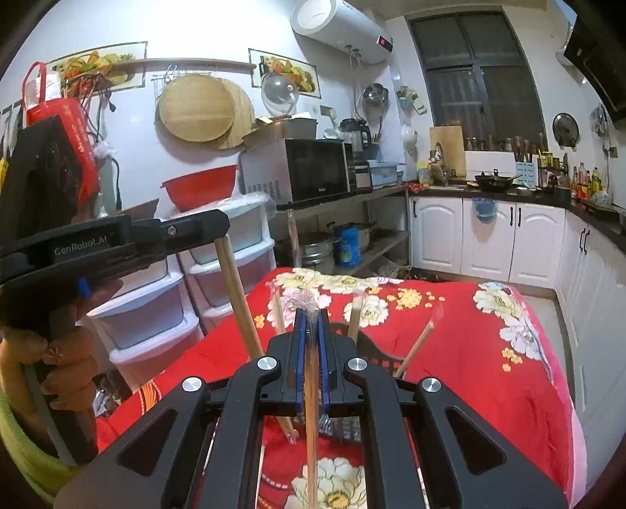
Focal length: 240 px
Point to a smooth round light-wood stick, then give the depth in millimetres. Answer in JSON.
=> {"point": [239, 298], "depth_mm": 150}
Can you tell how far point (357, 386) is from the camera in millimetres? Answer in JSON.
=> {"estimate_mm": 71}
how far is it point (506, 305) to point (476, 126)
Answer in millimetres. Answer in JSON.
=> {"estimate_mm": 2059}
